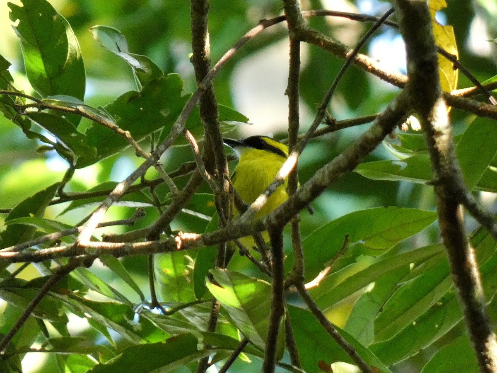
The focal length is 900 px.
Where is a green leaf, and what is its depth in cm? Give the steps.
Position in the image: (358, 231)
Edges: (285, 262), (434, 213)
Apparent span = sqrt((434 - 285)**2 + (262 - 213)**2) = 157 px
Physical span ~ 9.3 cm
Depth = focal length * physical span / apparent span = 900 * 9.3 / 157 = 53.3 cm
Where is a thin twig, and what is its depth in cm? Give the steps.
Position in the image: (337, 80)
Edges: (297, 150), (392, 8)
Apparent span = sqrt((392 - 297)**2 + (150 - 8)**2) = 171 px
Physical span ~ 9.2 cm
Depth = focal length * physical span / apparent span = 900 * 9.2 / 171 = 48.4 cm
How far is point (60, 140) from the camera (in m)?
0.518
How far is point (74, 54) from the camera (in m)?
0.536
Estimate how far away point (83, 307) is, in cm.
49.9
